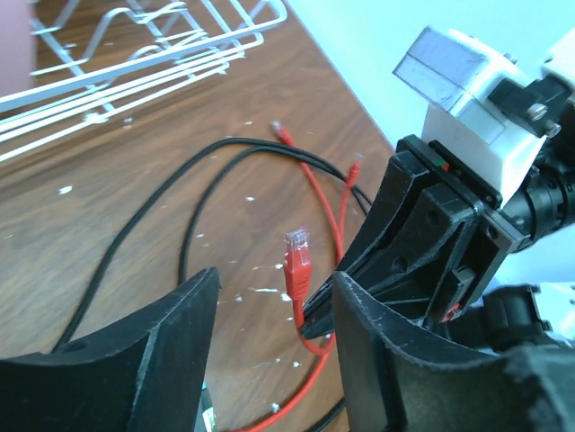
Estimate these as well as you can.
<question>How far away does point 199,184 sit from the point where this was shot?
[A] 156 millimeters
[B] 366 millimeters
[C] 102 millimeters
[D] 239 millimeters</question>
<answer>[B]</answer>
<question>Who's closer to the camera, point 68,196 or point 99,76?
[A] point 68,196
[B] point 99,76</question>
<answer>[B]</answer>
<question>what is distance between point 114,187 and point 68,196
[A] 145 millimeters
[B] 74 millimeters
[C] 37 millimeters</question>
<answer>[C]</answer>
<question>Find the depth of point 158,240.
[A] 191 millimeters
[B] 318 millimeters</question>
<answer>[B]</answer>
